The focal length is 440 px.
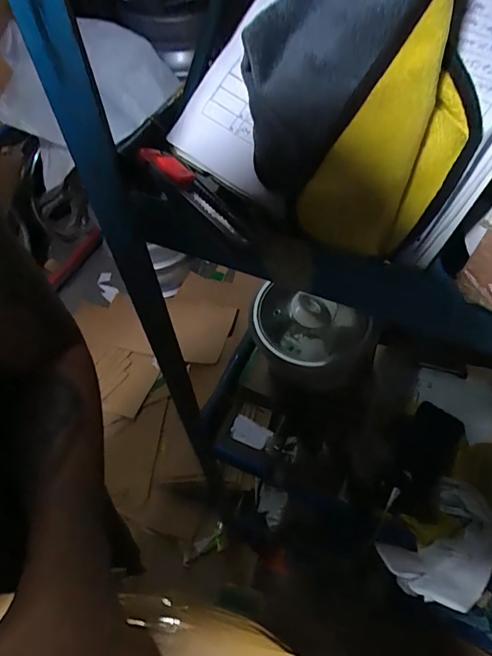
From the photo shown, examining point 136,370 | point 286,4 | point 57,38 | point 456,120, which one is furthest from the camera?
point 136,370

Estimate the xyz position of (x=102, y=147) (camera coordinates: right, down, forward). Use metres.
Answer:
(-0.099, -0.124, 0.306)

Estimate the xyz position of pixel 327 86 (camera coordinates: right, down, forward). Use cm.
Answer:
(5.3, -15.7, 28.9)

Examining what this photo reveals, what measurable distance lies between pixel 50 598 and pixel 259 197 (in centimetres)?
29.0

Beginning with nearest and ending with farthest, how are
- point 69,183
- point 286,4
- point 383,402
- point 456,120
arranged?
point 456,120, point 286,4, point 383,402, point 69,183

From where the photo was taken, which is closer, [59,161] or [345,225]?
[345,225]

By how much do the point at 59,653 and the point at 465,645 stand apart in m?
1.262

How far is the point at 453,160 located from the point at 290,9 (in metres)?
0.155

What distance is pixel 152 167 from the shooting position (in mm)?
339

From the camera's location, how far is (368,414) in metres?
0.791

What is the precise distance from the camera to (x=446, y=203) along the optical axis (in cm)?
27.5

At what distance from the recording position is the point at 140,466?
5.059ft

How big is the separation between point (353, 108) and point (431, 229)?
88mm

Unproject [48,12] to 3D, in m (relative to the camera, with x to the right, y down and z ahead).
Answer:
(-0.106, -0.169, 0.237)

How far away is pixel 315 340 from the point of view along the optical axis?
804mm

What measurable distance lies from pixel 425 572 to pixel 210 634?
525mm

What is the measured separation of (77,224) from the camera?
2.157 metres

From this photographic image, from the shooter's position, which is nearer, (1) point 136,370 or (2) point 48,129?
(2) point 48,129

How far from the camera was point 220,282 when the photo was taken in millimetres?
2054

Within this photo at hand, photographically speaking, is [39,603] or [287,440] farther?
[287,440]

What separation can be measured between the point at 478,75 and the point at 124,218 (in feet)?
0.875

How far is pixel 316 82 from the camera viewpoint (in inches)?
11.50

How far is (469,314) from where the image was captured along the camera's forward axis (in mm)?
269
